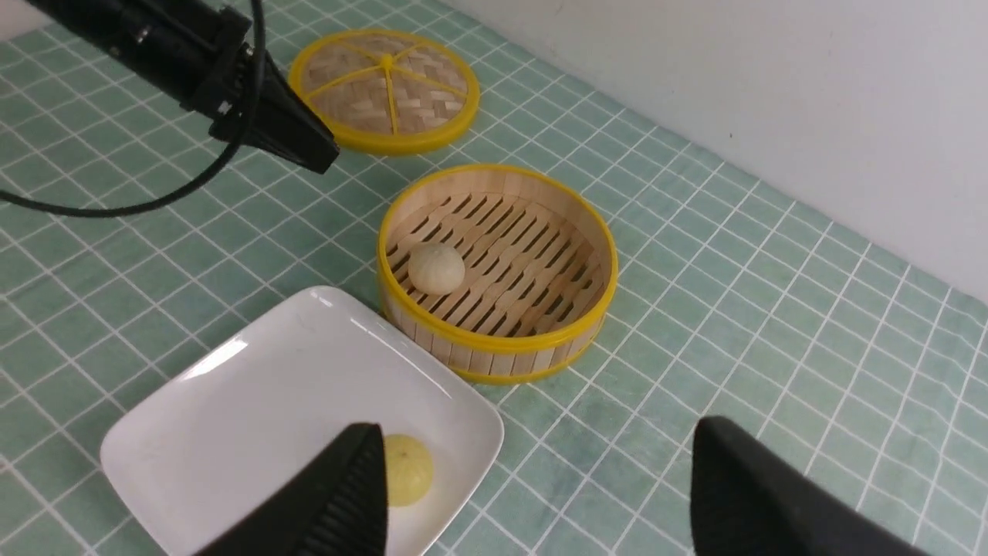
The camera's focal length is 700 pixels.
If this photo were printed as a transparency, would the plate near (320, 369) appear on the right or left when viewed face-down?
right
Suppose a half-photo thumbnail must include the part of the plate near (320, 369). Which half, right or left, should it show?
left
